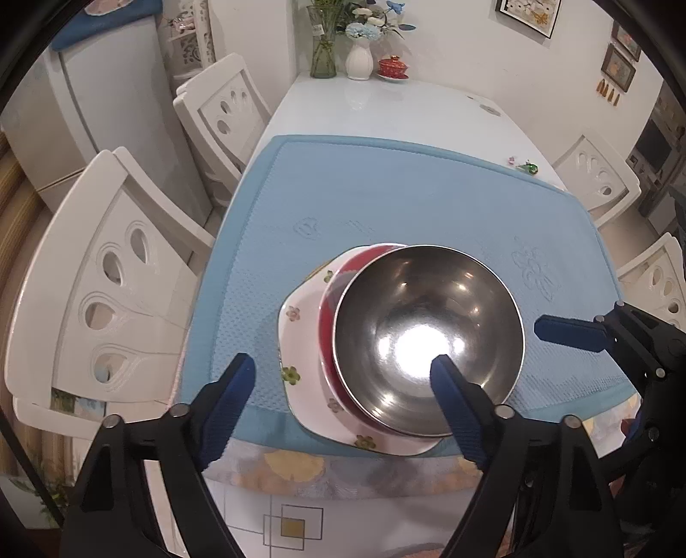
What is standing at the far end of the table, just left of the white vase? A clear glass vase
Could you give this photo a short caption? Stacked dishes on a dining table
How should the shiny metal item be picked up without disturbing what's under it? Grip its rim and lift straight up
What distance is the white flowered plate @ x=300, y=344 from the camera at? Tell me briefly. About 19.3 cm.
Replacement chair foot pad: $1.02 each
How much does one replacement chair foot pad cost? $1.02
